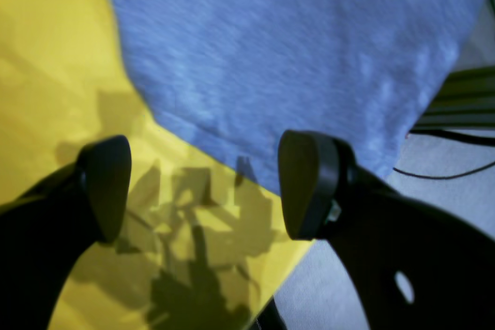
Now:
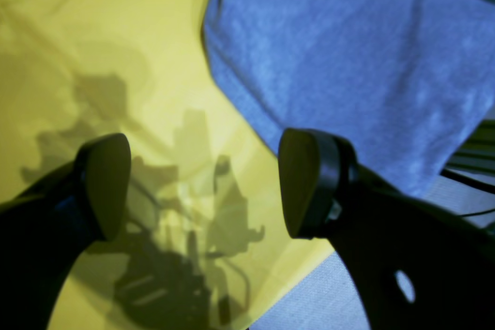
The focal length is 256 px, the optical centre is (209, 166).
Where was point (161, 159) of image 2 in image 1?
hidden
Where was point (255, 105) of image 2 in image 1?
[191, 119]
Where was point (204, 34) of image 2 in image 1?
[124, 62]
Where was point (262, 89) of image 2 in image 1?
[194, 103]
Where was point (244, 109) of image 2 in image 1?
[182, 125]
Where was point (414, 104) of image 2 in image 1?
[360, 80]
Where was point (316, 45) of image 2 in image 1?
[239, 46]
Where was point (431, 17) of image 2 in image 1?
out of view
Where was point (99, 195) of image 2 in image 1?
on the gripper
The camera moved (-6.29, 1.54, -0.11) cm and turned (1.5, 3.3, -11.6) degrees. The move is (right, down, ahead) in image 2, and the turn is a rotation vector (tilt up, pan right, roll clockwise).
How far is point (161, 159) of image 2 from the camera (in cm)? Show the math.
Match in image 1: hidden, so can't triangulate
Depth by eye ≈ 24.0 cm
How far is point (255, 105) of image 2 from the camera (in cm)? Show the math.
Match in image 1: (191, 119)
Lens distortion: small
Without the rotation = (191, 119) rotated by (-1.5, -3.3, 11.6) degrees = (185, 122)
Parallax in x = 185 - 255 = -70 px
Pixels from centre = 185 - 209 = -24 px
Depth = (focal length · move right - pixels from centre · move ahead) / parallax = (256 · (-6.29) - (-24) · (-0.11)) / (-70) = (-1610.24 - 2.64) / (-70) = -1612.88 / (-70) = 23.0 cm
